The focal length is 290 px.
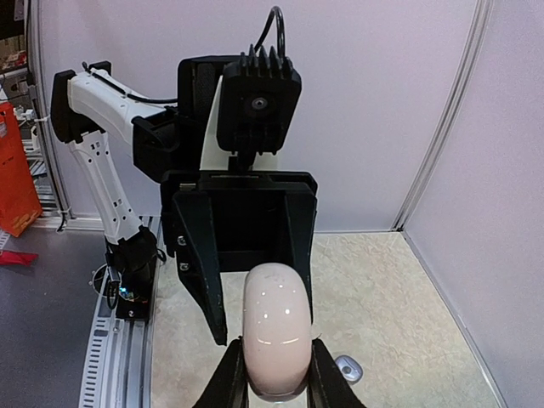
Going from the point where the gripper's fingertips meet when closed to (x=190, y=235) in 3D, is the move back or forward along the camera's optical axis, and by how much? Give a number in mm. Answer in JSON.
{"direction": "forward", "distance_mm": 46}

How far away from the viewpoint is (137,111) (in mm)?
292

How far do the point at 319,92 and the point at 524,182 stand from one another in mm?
510

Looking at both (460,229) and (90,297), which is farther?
(460,229)

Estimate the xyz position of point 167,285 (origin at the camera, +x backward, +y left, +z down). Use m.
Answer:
(-0.580, 0.229, 0.177)

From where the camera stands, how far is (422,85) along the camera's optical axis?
63.7 centimetres

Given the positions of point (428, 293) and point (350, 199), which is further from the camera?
point (350, 199)

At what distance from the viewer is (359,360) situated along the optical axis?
0.501 meters

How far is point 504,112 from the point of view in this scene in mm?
509

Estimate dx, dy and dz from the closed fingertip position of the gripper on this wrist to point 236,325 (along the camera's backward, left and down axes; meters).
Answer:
(-0.440, 0.073, 0.189)

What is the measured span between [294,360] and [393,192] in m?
0.848

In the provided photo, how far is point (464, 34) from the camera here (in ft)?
1.834

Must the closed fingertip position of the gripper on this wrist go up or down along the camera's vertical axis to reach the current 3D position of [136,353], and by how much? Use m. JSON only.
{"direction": "down", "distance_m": 0.221}

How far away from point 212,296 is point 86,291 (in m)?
0.559

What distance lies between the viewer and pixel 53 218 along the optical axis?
0.646m

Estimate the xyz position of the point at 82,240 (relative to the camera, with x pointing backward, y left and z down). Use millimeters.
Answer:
(-620, 483, 94)

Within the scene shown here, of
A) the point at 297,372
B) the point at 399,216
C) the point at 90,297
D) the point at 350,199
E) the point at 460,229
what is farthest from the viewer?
the point at 399,216

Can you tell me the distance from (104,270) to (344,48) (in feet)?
2.375

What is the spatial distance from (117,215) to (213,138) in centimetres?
36.4

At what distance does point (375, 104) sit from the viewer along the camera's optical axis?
651mm

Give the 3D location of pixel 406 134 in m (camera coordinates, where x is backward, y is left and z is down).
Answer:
(-0.719, -0.364, -0.185)

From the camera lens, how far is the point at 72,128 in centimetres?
36.2

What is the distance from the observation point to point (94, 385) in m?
0.365

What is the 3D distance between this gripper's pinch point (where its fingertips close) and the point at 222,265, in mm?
104

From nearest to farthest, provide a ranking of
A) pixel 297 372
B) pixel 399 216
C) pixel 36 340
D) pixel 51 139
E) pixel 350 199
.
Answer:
pixel 297 372 < pixel 36 340 < pixel 51 139 < pixel 350 199 < pixel 399 216

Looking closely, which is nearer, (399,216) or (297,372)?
(297,372)

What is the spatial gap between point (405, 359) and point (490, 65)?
72.8 cm
